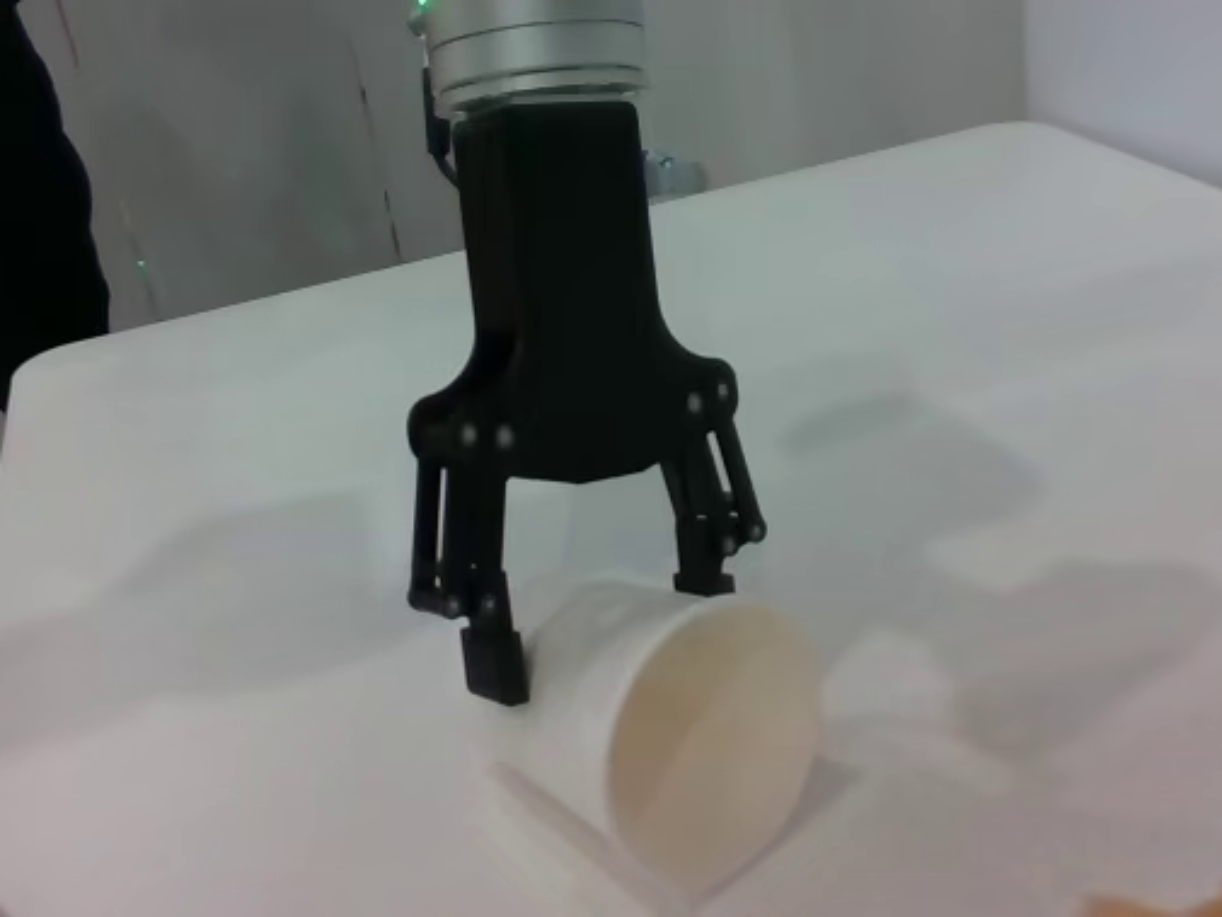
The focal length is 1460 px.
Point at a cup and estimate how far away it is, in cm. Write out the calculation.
Location: (669, 724)
Edges: (539, 622), (798, 801)
Size in pixels = sqrt((798 - 539)^2 + (801 - 622)^2) = 315 px
True size: about 8.2 cm
Distance = focal length * true size / size in pixels = 1460 * 8.2 / 315 = 38.0 cm
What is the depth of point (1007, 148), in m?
0.857
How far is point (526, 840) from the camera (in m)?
0.392
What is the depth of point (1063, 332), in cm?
62.9
